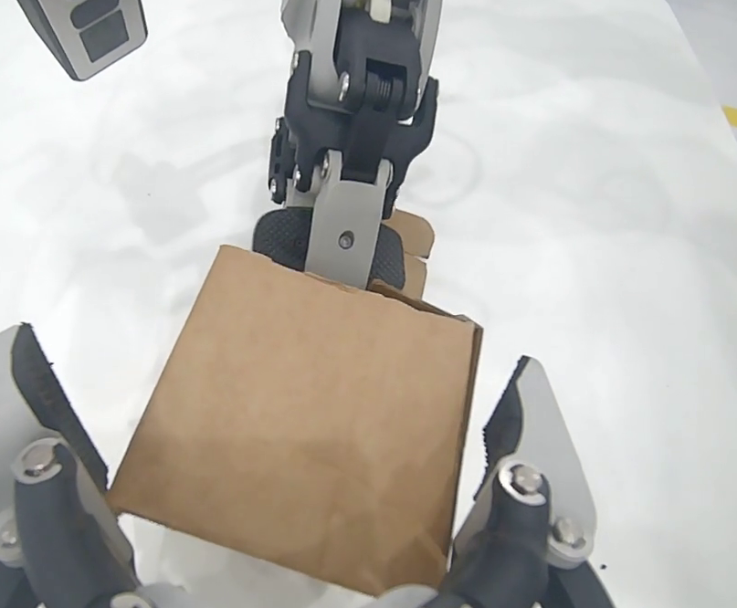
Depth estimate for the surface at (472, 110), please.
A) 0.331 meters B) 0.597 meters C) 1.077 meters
A
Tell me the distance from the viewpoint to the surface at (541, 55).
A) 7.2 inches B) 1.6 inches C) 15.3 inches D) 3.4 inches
C
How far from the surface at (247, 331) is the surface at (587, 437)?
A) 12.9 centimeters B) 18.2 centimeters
B
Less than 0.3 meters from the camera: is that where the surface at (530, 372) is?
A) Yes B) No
A
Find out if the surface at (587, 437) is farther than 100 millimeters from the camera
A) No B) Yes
B
